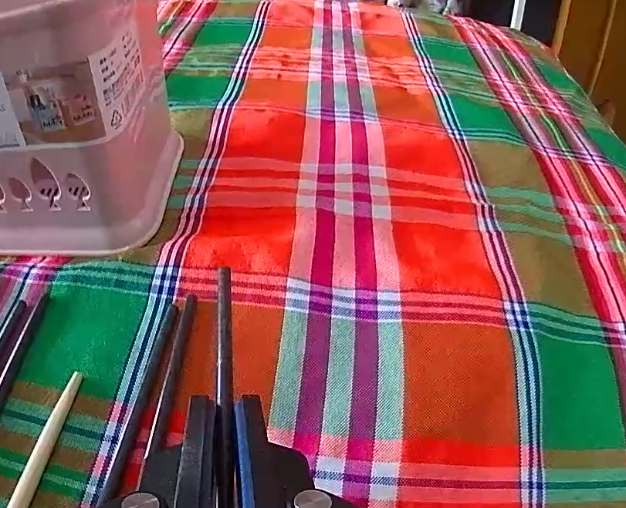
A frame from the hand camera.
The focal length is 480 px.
How far does the camera sit from the spot at pixel (238, 469)? Tell me briefly.
8.6 cm from the camera.

How far does the camera sit from the spot at pixel (392, 131)? Tell me briefly.
26.0 cm from the camera.

How far does the camera sit from the spot at pixel (477, 318)? Tell me briefly.
17.1 cm from the camera.

